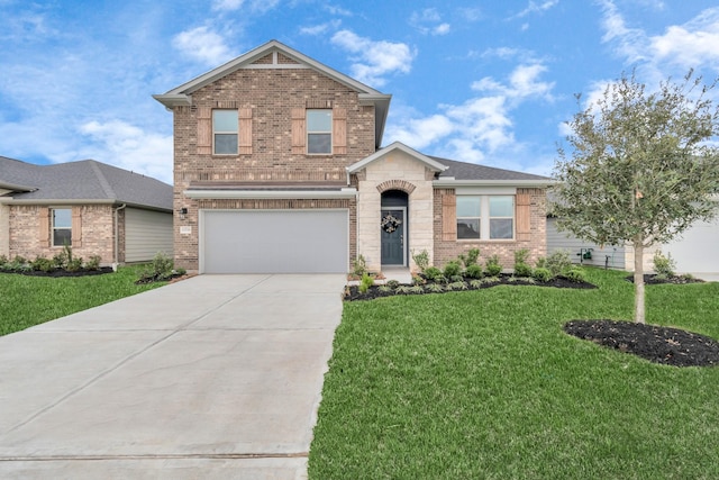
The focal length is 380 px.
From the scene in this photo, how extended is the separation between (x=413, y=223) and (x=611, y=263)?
808 cm

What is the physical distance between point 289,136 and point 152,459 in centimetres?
1135

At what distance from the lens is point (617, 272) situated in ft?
41.4

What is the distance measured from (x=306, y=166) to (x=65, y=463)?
11.0 meters

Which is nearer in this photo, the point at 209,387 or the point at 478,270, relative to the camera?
the point at 209,387

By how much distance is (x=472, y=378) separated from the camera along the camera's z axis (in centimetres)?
406

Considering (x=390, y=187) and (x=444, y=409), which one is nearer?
(x=444, y=409)

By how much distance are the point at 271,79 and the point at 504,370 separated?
1200cm

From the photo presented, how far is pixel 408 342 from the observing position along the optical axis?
5270mm

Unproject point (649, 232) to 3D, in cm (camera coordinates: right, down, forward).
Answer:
(423, -11, 557)

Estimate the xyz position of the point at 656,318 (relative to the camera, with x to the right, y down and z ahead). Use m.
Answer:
(5.17, 1.37, 6.67)

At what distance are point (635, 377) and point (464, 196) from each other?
30.2 feet

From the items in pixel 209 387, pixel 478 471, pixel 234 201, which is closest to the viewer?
pixel 478 471

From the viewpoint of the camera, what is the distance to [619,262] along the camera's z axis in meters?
13.9

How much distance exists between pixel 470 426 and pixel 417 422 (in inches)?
16.7

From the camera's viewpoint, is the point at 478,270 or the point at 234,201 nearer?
the point at 478,270

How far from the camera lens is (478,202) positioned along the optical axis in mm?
12930

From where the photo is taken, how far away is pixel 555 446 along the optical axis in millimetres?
2838

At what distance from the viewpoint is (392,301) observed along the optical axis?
778 centimetres

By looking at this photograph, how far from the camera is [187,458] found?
2.81m

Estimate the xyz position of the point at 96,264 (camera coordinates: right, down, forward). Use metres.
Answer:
(-9.33, 0.88, 13.56)

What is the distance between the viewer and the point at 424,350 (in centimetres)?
493

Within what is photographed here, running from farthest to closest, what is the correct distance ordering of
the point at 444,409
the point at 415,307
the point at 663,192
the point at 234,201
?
the point at 234,201
the point at 415,307
the point at 663,192
the point at 444,409
